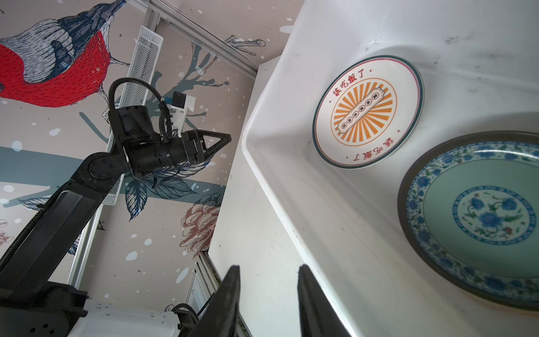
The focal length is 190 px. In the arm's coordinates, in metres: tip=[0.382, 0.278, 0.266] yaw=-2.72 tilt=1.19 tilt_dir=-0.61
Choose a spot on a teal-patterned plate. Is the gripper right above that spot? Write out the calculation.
Teal-patterned plate: at (468, 192)
Spot straight below the gripper: (423, 266)
Gap right in the picture ≈ 0.067 m
Gap up in the picture ≈ 0.068 m
Picture right, in the arm's axes = (cos(yaw), sin(yaw)) = (cos(-2.72), sin(-2.72)) = (-0.912, -0.409)
Picture up, in the arm's axes = (-sin(yaw), cos(yaw)) = (0.409, -0.912)
Move = gap right · picture right + gap up · picture up = 0.067 · (-0.912, -0.409) + 0.068 · (0.409, -0.912) = (-0.033, -0.089) m
Target = tip + move = (0.382, 0.278) + (-0.033, -0.089) = (0.349, 0.189) m
Length of the move = √((-0.033)² + (-0.089)²) = 0.095 m
Lined up (within 0.02 m)? 0.095 ≥ 0.02, so no
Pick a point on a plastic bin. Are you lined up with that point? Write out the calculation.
Plastic bin: at (470, 43)
Spot straight below the gripper: (423, 266)
Gap right in the picture ≈ 0.124 m
Gap up in the picture ≈ 0.234 m
Picture right, in the arm's axes = (cos(yaw), sin(yaw)) = (cos(-2.72), sin(-2.72)) = (-0.912, -0.409)
Picture up, in the arm's axes = (-sin(yaw), cos(yaw)) = (0.409, -0.912)
Move = gap right · picture right + gap up · picture up = 0.124 · (-0.912, -0.409) + 0.234 · (0.409, -0.912) = (-0.017, -0.264) m
Target = tip + move = (0.382, 0.278) + (-0.017, -0.264) = (0.365, 0.014) m
Length of the move = √((-0.017)² + (-0.264)²) = 0.265 m
Lined up (within 0.02 m)? 0.265 ≥ 0.02, so no
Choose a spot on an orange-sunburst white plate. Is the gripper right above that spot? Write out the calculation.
Orange-sunburst white plate: at (367, 114)
Spot straight below the gripper: (423, 266)
Gap right in the picture ≈ -0.005 m
Gap up in the picture ≈ 0.211 m
Picture right, in the arm's axes = (cos(yaw), sin(yaw)) = (cos(-2.72), sin(-2.72)) = (-0.912, -0.409)
Picture up, in the arm's axes = (-sin(yaw), cos(yaw)) = (0.409, -0.912)
Move = gap right · picture right + gap up · picture up = -0.005 · (-0.912, -0.409) + 0.211 · (0.409, -0.912) = (0.091, -0.190) m
Target = tip + move = (0.382, 0.278) + (0.091, -0.190) = (0.473, 0.088) m
Length of the move = √(0.091² + (-0.190)²) = 0.211 m
Lined up (within 0.02 m)? 0.211 ≥ 0.02, so no
